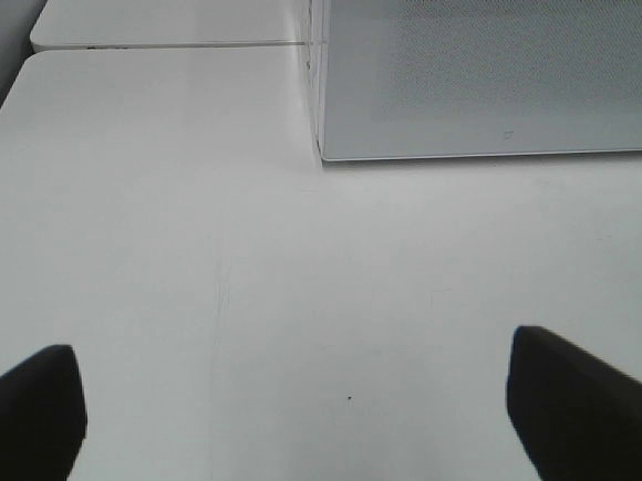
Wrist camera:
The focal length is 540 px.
Input: Please say if the microwave near [415, 77] is on the left or right of the tool. Tell me briefly.
Output: Right, no doubt.
Input: how far till the fingertips are even with the microwave near [415, 77]
Use centimeters. Tell me briefly.
Output: The microwave near [415, 77] is 38.4 cm ahead.
